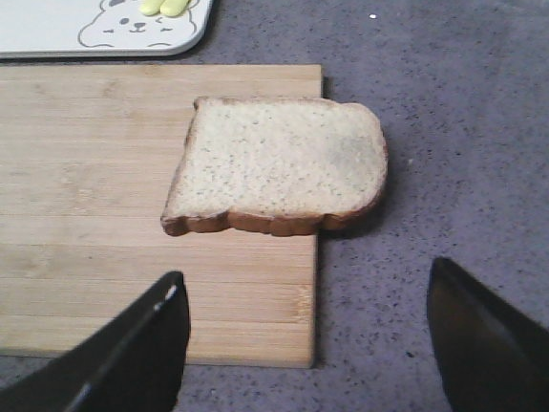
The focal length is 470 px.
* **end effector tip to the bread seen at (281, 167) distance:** 19 cm
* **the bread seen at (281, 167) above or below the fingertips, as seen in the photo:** above
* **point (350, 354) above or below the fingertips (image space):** below
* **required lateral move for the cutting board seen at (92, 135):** left
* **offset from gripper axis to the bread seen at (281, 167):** left: 2 cm, down: 3 cm
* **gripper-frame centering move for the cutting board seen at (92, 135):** left: 16 cm, down: 3 cm
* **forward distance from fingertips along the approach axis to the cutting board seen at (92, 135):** 25 cm
